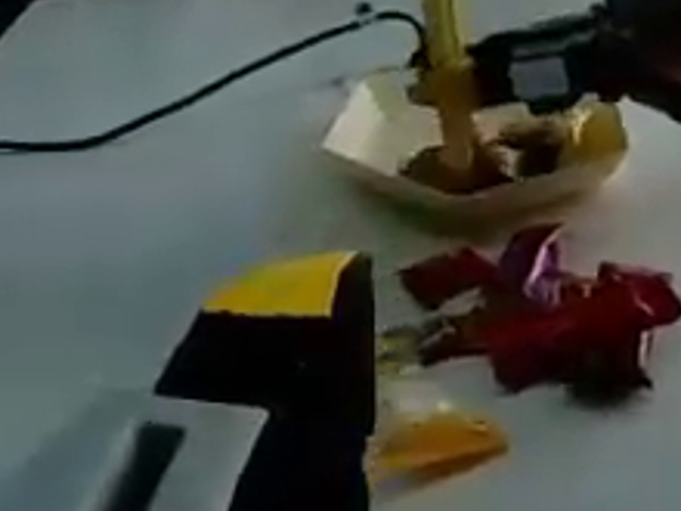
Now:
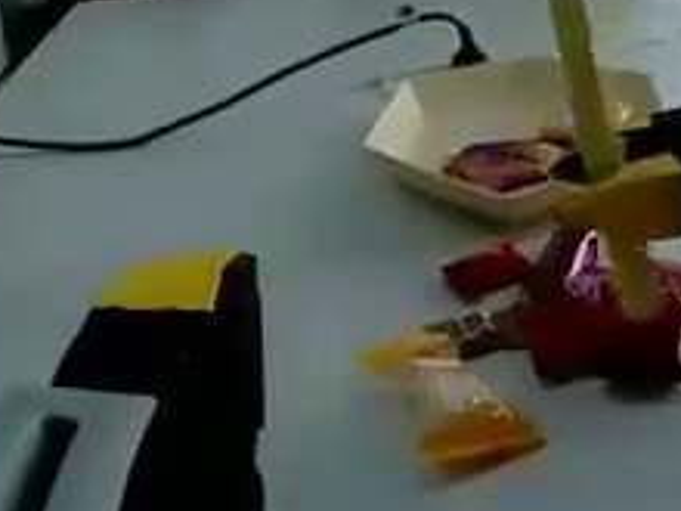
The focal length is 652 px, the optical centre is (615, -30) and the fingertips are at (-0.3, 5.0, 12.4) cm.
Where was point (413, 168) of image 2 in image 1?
[372, 170]
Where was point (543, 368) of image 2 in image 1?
[502, 374]
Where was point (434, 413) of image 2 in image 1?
[397, 420]
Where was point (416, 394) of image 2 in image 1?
[380, 401]
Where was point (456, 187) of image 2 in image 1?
[415, 190]
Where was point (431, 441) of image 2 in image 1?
[394, 448]
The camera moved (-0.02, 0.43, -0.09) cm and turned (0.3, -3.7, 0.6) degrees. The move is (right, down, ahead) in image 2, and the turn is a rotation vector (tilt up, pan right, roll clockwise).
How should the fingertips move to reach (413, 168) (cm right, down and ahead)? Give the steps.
Match in image 1: (372, 170)
Lens distortion: too large to triangulate
Depth by eye ≈ 35.8 cm
Right of the camera ≈ -11.9 cm
Down from the camera ≈ 11.6 cm
Offset = (right, down, depth) - fingertips = (-11.9, 11.6, 35.8) - (-0.3, 5.0, 12.4) = (-11.6, 6.6, 23.4) cm
Between the fingers? no
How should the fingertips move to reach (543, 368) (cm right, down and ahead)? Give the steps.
Match in image 1: (502, 374)
Lens distortion: too large to triangulate
Depth by eye ≈ 23.5 cm
Right of the camera ≈ -3.0 cm
Down from the camera ≈ 16.6 cm
Offset = (right, down, depth) - fingertips = (-3.0, 16.6, 23.5) - (-0.3, 5.0, 12.4) = (-2.7, 11.6, 11.1) cm
Between the fingers? no
